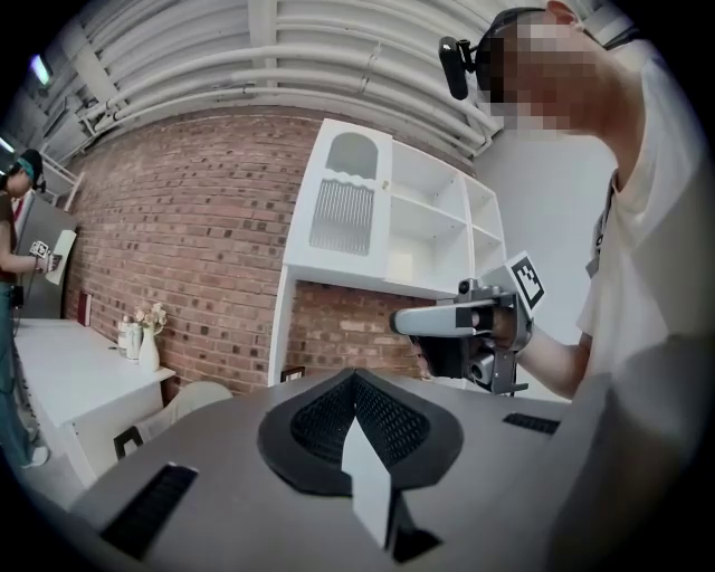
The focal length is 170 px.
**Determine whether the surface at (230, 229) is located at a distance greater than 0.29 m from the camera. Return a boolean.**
True

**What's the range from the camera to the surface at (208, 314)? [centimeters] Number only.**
61.7

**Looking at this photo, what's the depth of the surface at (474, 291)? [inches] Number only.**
7.3

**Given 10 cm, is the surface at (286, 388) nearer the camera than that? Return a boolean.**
True

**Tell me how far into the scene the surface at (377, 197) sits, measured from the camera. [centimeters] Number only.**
51.4

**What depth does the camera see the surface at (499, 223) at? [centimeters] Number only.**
71.2

